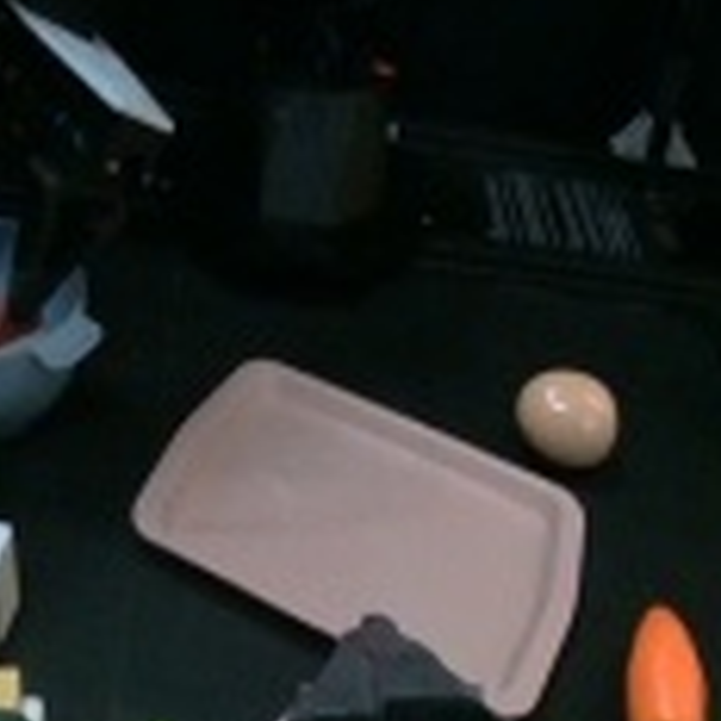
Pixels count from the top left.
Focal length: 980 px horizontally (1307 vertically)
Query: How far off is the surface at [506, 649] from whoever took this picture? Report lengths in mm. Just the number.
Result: 481
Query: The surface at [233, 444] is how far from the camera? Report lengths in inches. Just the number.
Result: 22
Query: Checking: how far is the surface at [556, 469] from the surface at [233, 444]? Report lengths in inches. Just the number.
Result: 8
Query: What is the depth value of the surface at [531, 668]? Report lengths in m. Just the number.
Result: 0.46
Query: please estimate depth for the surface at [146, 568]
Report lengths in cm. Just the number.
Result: 49
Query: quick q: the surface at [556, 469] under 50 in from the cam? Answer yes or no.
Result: yes
